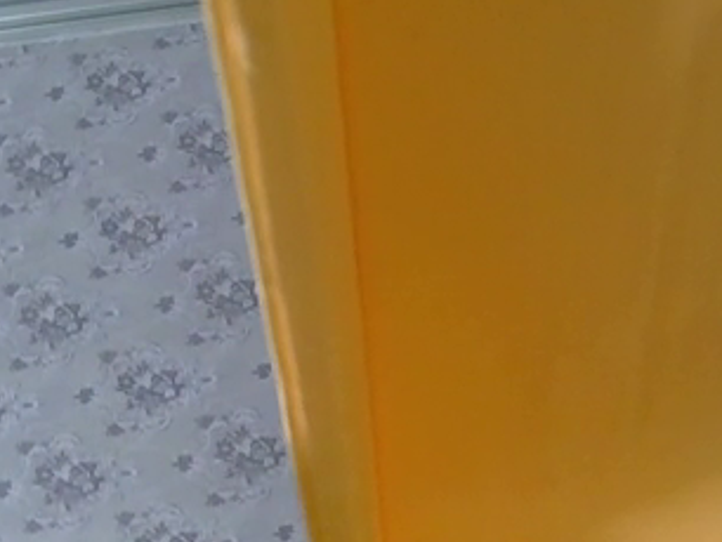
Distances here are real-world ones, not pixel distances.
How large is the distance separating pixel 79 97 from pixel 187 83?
0.271ft

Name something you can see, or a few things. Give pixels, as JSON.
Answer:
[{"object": "card wall", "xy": [661, 194]}]

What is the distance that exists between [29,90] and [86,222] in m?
0.113

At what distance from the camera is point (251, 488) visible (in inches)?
25.39

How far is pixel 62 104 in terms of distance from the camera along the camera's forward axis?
2.283 ft

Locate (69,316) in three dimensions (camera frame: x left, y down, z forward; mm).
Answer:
(211, 33, 666)

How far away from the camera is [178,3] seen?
0.702 m

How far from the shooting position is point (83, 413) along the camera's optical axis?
0.653 m

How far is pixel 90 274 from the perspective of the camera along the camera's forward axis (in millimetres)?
672

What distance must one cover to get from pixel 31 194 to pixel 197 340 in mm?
166

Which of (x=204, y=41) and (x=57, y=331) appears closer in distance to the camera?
(x=57, y=331)

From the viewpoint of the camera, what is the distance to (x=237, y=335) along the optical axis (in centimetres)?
66.5

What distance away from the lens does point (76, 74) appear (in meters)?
0.700

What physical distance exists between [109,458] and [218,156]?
0.765 ft

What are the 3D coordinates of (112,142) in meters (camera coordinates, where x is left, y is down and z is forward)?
(0.187, -0.096, 0.691)

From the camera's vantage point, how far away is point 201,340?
664 millimetres
